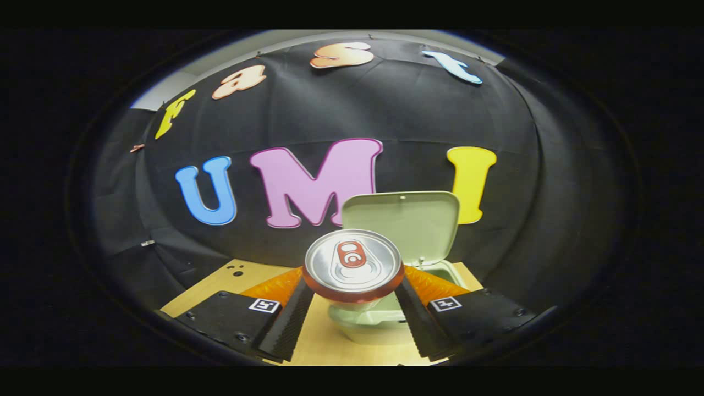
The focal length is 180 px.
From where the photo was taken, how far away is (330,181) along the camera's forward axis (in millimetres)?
453

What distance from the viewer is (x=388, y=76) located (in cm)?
33.2

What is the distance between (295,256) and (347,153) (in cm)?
48.2

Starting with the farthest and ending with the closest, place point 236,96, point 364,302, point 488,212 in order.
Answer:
point 488,212 → point 236,96 → point 364,302

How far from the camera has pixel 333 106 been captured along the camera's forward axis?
14.98 inches

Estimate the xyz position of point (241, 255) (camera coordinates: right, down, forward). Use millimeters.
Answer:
(-547, 294, 692)

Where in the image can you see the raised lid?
(410, 223)

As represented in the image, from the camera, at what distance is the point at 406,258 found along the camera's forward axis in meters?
0.32

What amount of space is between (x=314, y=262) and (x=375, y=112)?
41.7cm

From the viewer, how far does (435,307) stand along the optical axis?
6.5 cm

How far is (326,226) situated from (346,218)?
240 mm

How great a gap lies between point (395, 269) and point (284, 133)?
18.03 inches

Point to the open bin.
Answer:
(362, 322)

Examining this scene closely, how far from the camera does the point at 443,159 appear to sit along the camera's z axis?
40.8 centimetres

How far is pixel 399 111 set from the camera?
37.1cm

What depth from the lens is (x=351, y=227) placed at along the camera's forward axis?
306 millimetres

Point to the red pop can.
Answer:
(352, 265)

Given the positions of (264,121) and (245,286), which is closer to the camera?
(264,121)

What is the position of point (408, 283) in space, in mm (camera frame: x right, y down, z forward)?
(41, 65, 107)

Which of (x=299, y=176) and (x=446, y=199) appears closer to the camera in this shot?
(x=446, y=199)
